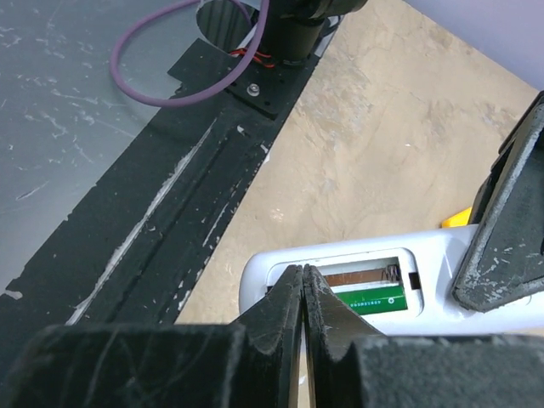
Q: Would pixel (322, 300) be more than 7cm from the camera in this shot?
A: yes
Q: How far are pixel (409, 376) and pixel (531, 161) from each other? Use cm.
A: 14.3cm
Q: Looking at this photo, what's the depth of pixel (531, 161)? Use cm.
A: 13.6cm
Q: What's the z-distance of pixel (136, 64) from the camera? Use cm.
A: 37.7cm
